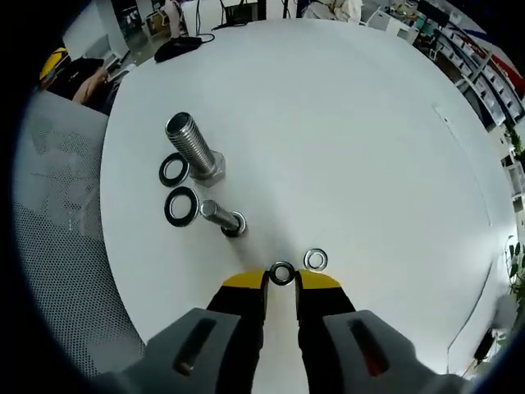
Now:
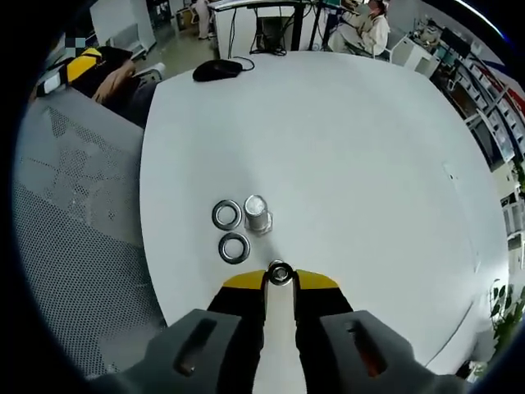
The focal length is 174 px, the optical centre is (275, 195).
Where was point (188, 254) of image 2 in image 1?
[138, 227]
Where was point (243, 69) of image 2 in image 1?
[203, 41]
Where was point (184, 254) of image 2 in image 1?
[135, 228]
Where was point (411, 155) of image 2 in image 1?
[398, 97]
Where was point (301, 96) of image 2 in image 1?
[264, 51]
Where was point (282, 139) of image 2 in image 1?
[241, 88]
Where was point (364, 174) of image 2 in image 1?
[344, 110]
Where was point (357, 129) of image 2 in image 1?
[329, 72]
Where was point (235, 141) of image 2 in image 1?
[190, 99]
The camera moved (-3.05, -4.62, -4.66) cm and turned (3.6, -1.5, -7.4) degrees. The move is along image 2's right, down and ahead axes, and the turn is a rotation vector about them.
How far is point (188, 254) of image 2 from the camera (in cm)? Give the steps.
Same point in image 1: (138, 227)
Lens distortion: too large to triangulate
Estimated depth: about 17.5 cm
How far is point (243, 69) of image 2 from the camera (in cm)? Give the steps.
Same point in image 1: (203, 41)
Lens distortion: too large to triangulate
Estimated depth: about 30.4 cm
